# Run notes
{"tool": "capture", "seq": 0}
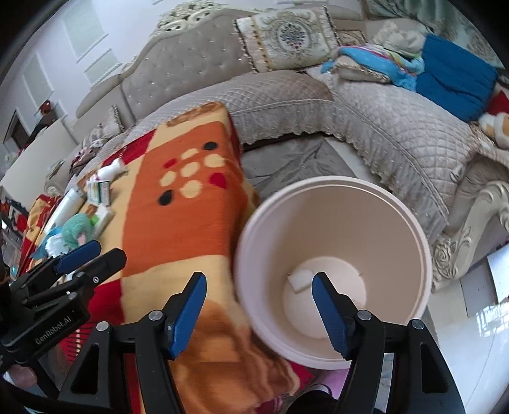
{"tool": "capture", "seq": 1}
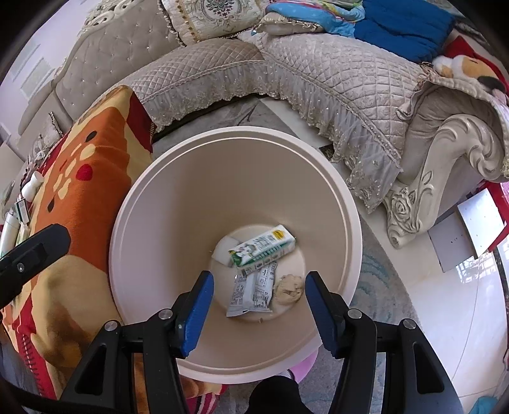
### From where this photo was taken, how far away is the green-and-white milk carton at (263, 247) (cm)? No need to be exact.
35cm

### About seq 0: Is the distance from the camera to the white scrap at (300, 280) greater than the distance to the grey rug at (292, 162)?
No

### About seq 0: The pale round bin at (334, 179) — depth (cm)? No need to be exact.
28cm

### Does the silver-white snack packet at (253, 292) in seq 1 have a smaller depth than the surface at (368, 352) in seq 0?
No

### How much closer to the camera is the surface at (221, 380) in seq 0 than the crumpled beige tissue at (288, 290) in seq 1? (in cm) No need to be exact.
23cm

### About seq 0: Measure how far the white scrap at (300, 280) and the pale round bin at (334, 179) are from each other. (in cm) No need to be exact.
25cm

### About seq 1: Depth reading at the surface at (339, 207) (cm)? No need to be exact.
17cm

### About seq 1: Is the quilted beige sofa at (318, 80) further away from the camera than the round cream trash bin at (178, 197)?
Yes

